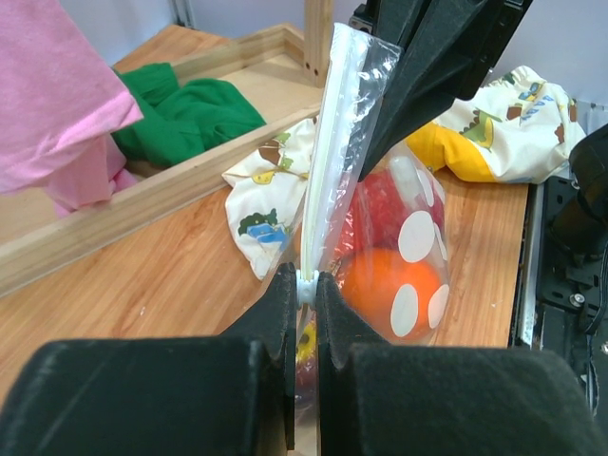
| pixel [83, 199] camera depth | 35.2 centimeters |
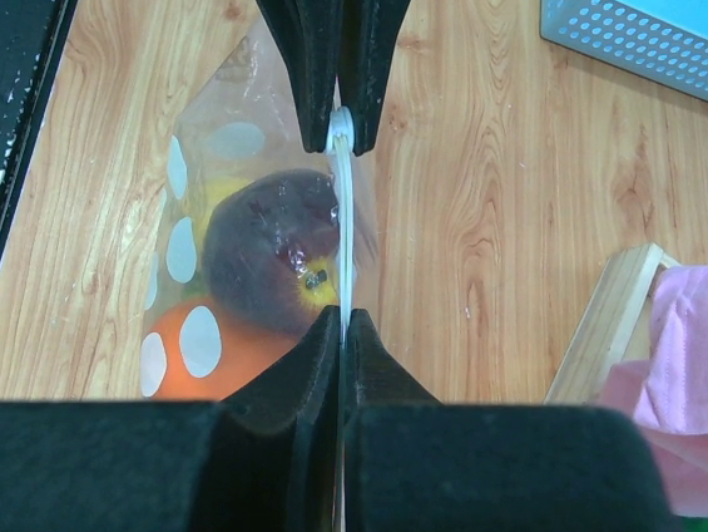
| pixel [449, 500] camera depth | 3.0 centimeters |
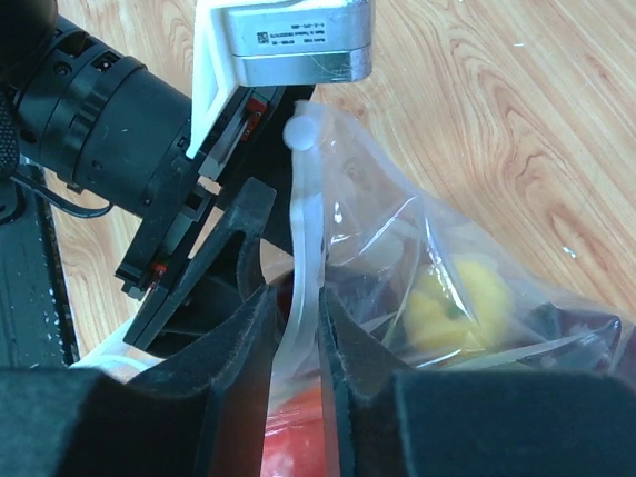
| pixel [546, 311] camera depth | 25.9 centimeters |
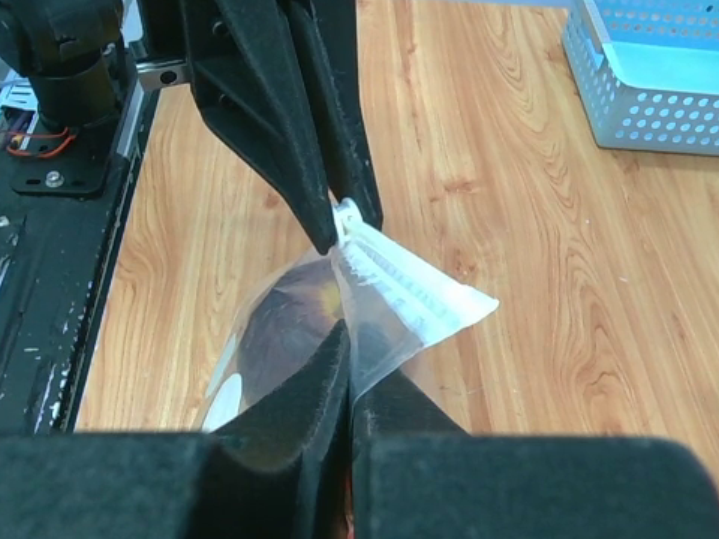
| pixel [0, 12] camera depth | 41.7 centimeters |
